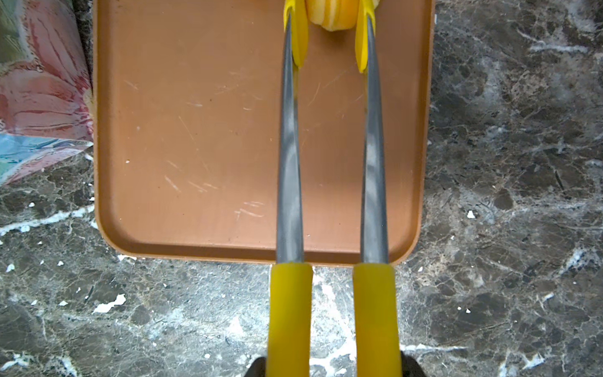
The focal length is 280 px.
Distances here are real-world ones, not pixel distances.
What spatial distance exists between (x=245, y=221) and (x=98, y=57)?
0.565 ft

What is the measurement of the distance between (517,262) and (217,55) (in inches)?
12.00

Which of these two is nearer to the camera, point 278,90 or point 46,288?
point 278,90

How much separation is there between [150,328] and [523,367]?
1.094 ft

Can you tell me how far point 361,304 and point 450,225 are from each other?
187 mm

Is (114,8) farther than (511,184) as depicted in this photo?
Yes

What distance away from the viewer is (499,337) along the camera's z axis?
0.733 ft

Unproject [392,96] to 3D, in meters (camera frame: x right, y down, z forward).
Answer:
(0.077, -0.071, 0.234)

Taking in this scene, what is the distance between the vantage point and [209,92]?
0.824 ft

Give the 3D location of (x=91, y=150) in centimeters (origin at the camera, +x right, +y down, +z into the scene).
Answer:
(-18.1, -3.0, 26.9)

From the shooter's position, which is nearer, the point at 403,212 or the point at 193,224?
the point at 403,212

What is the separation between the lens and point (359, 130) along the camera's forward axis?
0.236m

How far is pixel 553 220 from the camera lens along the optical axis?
0.219 meters

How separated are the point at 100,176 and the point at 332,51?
0.712 feet

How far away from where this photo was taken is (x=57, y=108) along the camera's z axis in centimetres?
23.0

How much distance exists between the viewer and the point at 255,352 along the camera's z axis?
24.9cm

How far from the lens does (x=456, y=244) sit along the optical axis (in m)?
0.229

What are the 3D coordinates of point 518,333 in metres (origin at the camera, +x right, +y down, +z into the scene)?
(0.191, 0.118, 0.222)

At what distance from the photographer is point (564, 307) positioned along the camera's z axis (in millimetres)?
217

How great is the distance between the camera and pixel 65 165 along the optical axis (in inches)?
10.70
